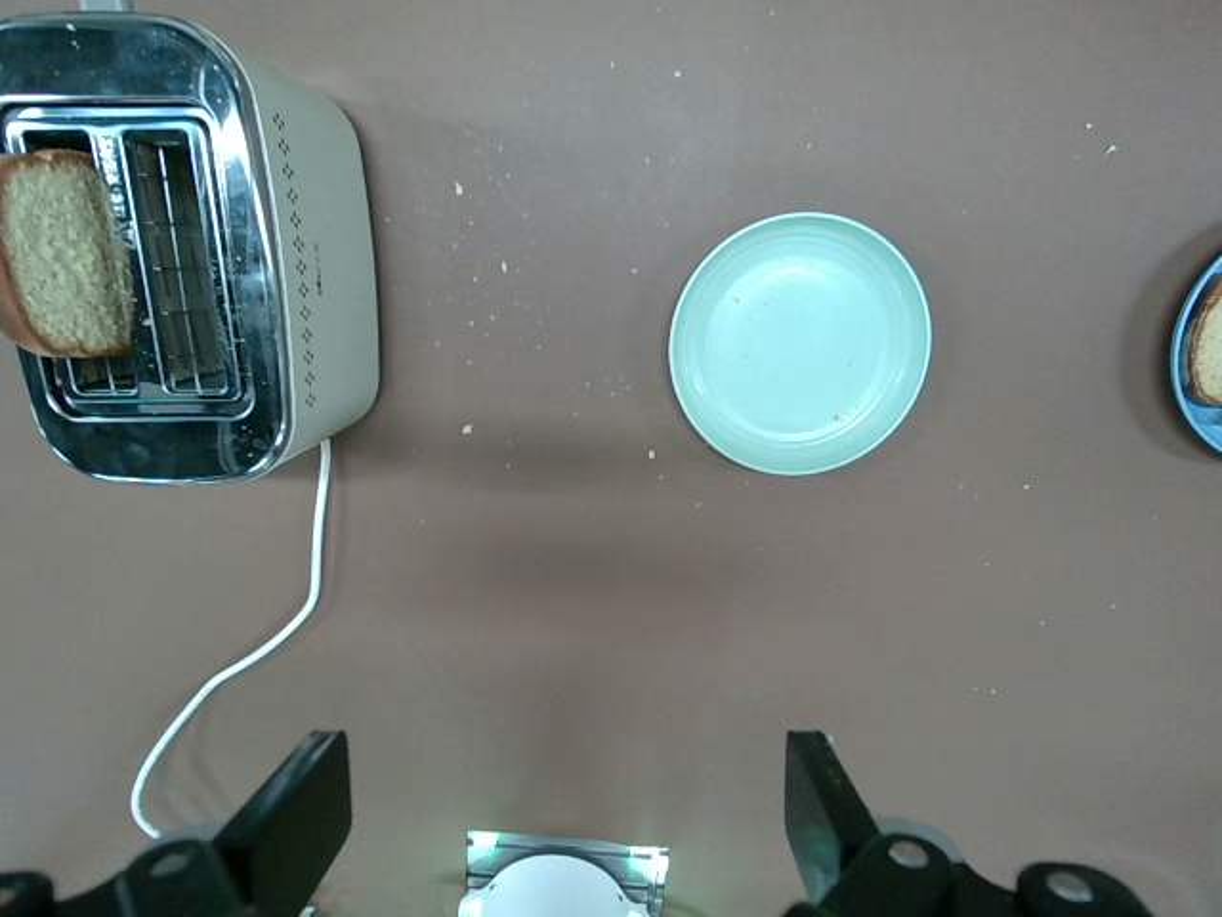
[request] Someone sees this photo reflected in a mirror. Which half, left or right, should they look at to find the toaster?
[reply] Right
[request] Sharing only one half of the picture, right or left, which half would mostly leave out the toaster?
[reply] Right
